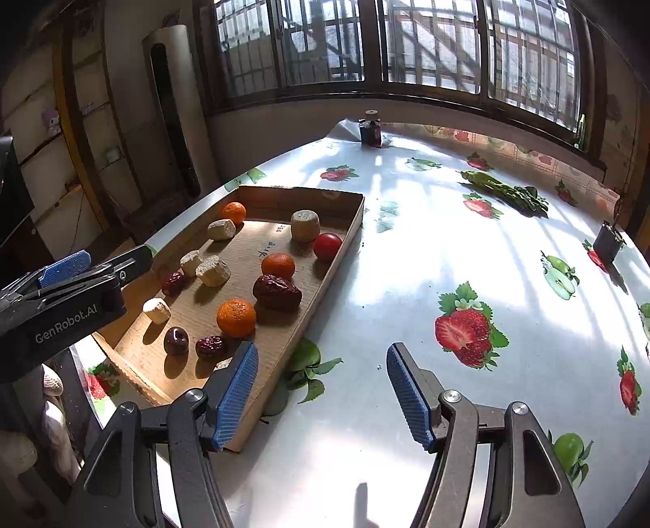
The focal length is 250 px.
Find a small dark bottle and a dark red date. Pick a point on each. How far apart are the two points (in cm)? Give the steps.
Small dark bottle: pixel (369, 127), depth ≈ 54.8 cm
Dark red date: pixel (274, 292), depth ≈ 20.6 cm
Difference in the image plane ≈ 43.6 cm
Depth difference = 54.8 - 20.6 = 34.2 cm
Straight-line distance = √(difference in the image plane² + depth difference²) = √(43.6² + 34.2²) = 55.4 cm
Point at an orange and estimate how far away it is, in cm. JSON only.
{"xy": [235, 316], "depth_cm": 18.5}
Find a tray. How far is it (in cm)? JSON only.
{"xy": [132, 340], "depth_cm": 20.3}
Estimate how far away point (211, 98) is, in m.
1.44
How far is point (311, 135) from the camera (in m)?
1.31
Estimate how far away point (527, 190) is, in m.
0.32
